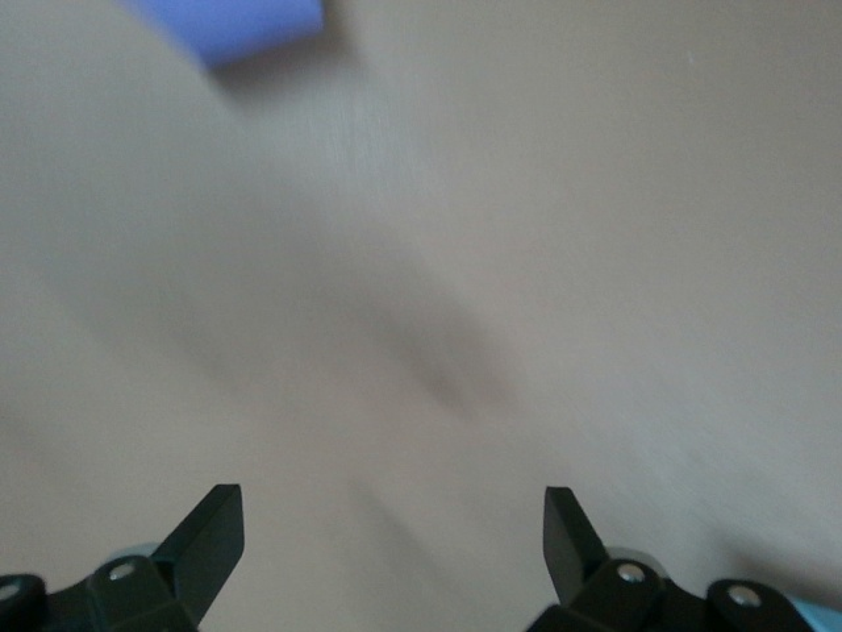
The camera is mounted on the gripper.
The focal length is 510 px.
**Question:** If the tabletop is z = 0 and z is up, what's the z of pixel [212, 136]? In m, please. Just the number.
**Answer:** 0.000

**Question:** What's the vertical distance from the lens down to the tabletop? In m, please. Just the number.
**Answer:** 0.218

